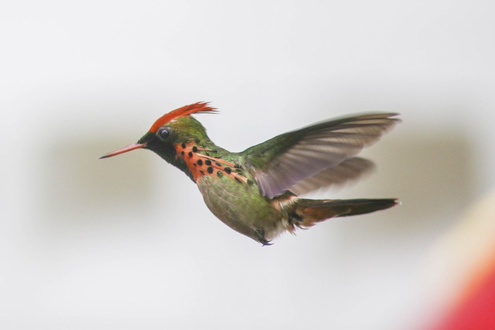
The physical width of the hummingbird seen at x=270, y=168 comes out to 1 inch.
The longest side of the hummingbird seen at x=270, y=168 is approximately 3 inches.
